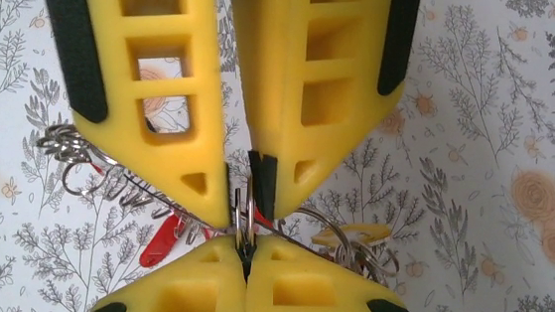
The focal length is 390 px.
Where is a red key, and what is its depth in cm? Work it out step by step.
Pixel: (158, 250)
Endpoints: (146, 266), (180, 217)
Size in pixels = sqrt((180 - 146)**2 + (266 - 217)**2) = 60 px
Physical size ~ 4.0 cm
Depth = focal length * physical size / size in pixels = 390 * 4.0 / 60 = 26.0 cm
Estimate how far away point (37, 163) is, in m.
0.280
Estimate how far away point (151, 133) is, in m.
0.074
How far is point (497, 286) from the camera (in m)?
0.300
